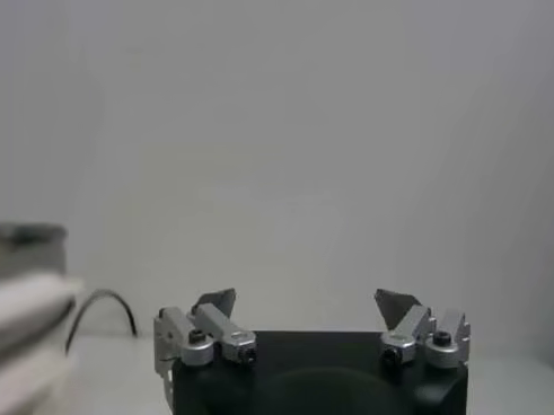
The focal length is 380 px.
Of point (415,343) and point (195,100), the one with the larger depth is point (195,100).
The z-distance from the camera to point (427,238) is 47.6 cm.
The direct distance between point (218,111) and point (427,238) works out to 33.7 cm.
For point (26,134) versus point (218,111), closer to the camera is point (218,111).
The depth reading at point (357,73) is 48.6 cm.
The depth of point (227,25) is 53.2 cm.
